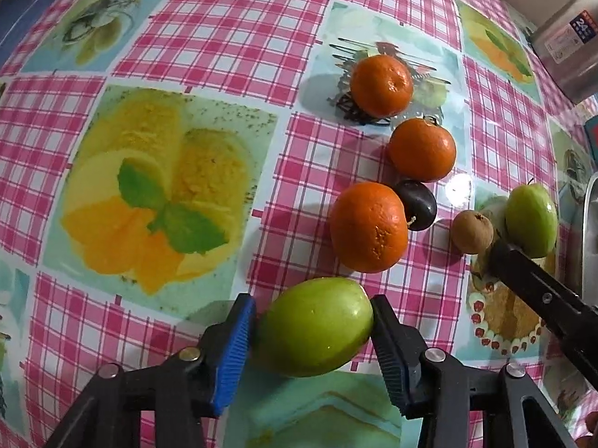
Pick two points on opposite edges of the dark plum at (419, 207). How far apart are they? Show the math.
Real size ~ 2.6 cm
Opposite edges: (407, 179), (428, 228)
Size in the image = sqrt((428 - 407)**2 + (228 - 179)**2) = 53 px
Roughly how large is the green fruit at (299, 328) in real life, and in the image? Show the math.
Real size ~ 4.5 cm
Opposite edges: (254, 332), (373, 322)
Size in the image = sqrt((373 - 254)**2 + (332 - 322)**2) = 119 px
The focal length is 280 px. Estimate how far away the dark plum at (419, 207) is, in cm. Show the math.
Depth = focal length * real size / size in the image = 280 * 2.6 / 53 = 13.7 cm
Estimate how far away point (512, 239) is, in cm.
15.3
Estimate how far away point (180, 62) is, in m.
0.14
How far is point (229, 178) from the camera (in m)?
0.13
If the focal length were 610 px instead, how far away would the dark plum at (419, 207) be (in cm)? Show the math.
Depth = focal length * real size / size in the image = 610 * 2.6 / 53 = 29.9 cm
